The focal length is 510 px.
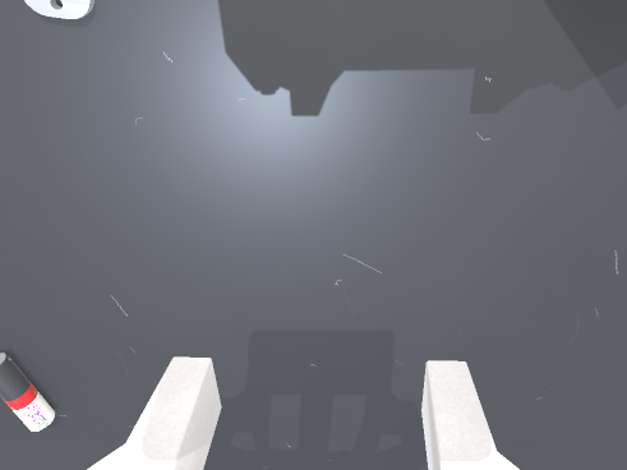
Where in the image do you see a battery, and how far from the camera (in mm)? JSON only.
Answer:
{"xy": [17, 391], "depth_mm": 285}

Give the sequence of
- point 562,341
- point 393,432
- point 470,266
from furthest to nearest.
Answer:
point 393,432
point 562,341
point 470,266

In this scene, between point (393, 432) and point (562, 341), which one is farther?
point (393, 432)

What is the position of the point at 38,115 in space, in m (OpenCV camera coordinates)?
(-0.106, -0.047, 0.205)

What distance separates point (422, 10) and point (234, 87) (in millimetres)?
73

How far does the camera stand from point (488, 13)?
17.0cm

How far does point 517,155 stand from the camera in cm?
19.9

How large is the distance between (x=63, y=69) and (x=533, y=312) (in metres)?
0.230

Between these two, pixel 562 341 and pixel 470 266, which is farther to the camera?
pixel 562 341

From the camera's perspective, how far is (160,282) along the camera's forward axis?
0.250 m

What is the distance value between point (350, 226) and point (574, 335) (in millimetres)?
132

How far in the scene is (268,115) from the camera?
0.197 meters

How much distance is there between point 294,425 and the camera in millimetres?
309

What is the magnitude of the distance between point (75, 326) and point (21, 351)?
0.131 feet

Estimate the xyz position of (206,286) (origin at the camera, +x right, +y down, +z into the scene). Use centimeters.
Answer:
(-5.1, 2.5, 25.0)

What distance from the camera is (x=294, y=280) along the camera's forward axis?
0.244 metres

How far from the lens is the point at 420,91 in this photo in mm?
187

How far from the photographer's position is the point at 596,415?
0.288 metres
